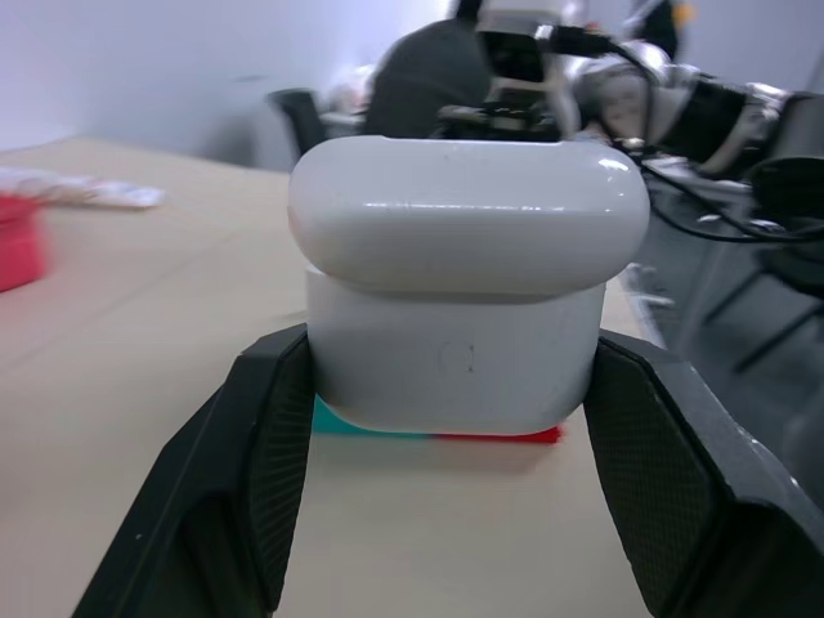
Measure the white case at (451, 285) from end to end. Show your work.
Physical size ≈ 5.0 cm
Edge pixels: (307, 282), (604, 290)
Size in pixels = √((604 − 307)² + (290 − 282)²) = 297 px
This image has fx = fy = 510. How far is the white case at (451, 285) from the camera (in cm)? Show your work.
Depth = focal length × physical size ÷ size in pixels = 510 × 5.0 ÷ 297 = 8.6 cm
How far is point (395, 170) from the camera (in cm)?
7.6
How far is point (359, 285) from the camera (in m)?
0.08
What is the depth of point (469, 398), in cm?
8.7
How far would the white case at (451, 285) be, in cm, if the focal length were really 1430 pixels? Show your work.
Depth = focal length × physical size ÷ size in pixels = 1430 × 5.0 ÷ 297 = 24.1 cm
